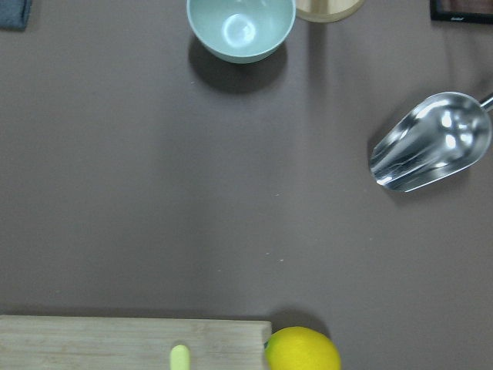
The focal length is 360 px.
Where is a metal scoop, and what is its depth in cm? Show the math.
Pixel: (442, 138)
Endpoints: (420, 103), (449, 175)
Apparent size = sqrt((449 - 420)^2 + (175 - 103)^2) = 78 px
True size ≈ 9.6 cm
Distance from the camera = focal length * true size / apparent size = 360 * 9.6 / 78 = 44.3 cm
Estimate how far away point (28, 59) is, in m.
0.477
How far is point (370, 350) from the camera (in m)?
0.437
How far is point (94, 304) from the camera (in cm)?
43.7
